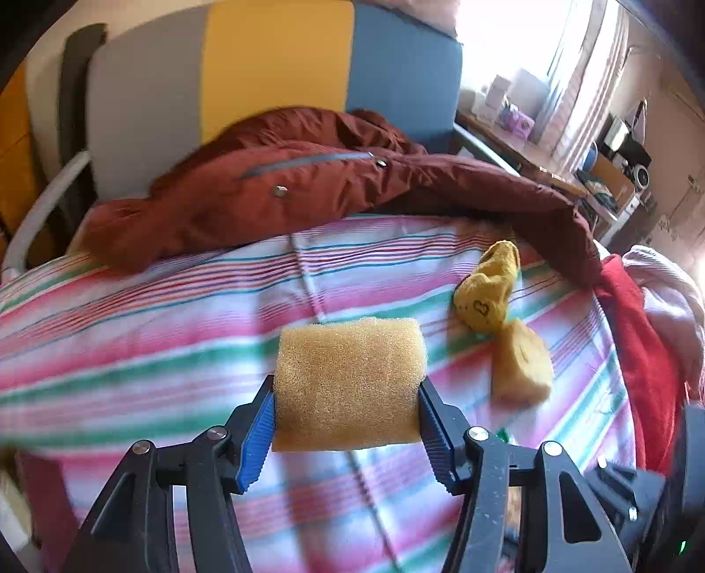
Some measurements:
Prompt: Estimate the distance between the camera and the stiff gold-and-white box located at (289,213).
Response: Not in view.

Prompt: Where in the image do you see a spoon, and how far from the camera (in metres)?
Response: Not in frame.

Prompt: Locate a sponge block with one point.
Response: (348,384)

